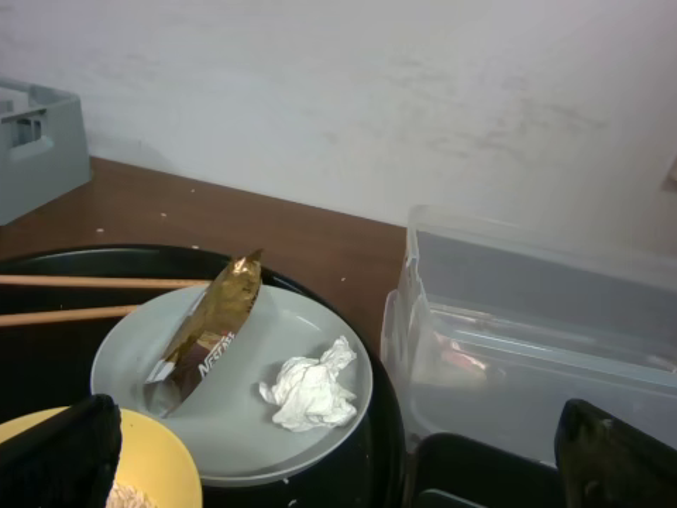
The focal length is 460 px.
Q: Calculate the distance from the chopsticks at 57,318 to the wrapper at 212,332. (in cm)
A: 12.4 cm
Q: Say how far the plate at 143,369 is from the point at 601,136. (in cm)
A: 55.0 cm
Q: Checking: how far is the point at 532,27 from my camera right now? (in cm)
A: 50.5 cm
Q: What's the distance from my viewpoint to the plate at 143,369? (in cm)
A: 31.7 cm
